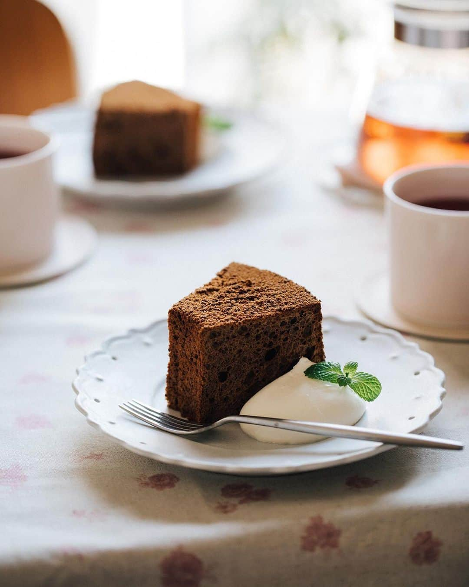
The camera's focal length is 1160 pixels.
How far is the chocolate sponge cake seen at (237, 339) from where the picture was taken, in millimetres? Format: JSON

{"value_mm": 637}

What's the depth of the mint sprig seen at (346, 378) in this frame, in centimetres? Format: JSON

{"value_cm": 63.2}

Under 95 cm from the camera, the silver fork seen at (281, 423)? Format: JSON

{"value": true}

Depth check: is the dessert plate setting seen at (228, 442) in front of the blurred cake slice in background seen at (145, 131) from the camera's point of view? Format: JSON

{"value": true}

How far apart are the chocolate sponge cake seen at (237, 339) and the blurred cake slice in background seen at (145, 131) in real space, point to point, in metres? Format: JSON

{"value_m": 0.437}

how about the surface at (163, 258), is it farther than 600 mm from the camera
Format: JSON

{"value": true}

